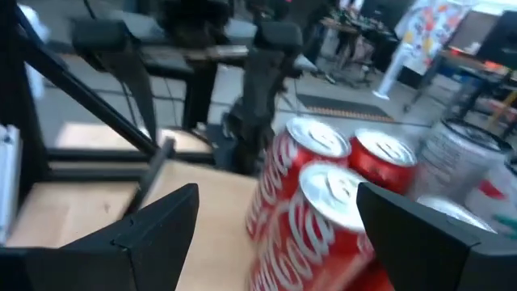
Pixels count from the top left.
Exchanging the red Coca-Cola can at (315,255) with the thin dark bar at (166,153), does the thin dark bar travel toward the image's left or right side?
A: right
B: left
A: right
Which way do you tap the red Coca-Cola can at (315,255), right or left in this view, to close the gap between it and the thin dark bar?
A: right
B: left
B: left
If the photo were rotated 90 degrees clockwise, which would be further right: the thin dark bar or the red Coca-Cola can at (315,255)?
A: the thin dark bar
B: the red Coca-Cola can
A: the thin dark bar
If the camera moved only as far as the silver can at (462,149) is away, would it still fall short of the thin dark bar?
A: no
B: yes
B: yes
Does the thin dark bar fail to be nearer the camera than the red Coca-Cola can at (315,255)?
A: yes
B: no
A: yes
